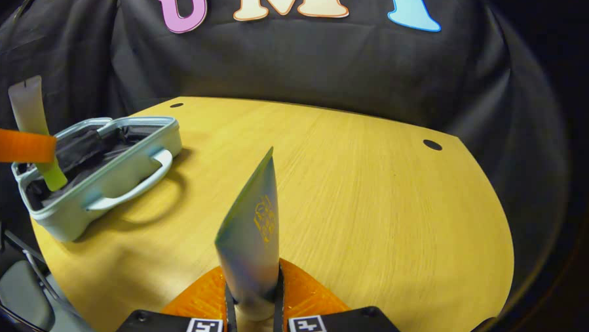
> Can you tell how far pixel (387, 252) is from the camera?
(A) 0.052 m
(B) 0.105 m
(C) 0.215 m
C
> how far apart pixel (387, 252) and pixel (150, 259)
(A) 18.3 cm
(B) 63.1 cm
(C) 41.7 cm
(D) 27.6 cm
D
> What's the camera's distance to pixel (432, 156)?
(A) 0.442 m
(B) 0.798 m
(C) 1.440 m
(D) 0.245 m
A
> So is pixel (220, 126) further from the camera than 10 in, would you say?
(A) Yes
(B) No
A
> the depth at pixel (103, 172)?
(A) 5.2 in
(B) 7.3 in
B
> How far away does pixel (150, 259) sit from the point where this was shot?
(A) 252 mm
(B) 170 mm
B
